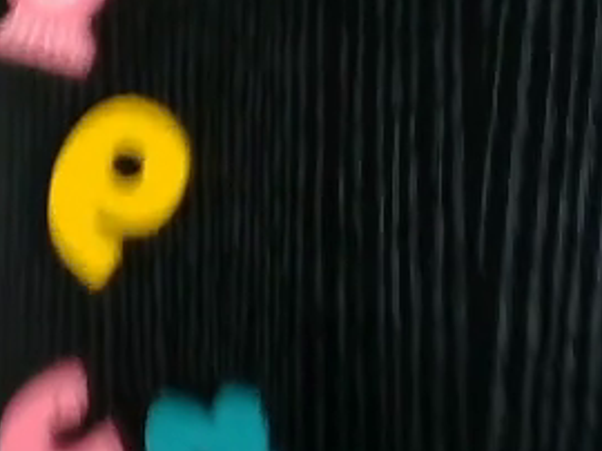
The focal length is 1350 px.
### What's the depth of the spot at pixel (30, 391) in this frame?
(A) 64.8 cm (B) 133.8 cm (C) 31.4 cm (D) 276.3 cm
C

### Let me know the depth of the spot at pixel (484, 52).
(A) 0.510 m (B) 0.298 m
B

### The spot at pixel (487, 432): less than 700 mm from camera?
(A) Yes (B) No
A

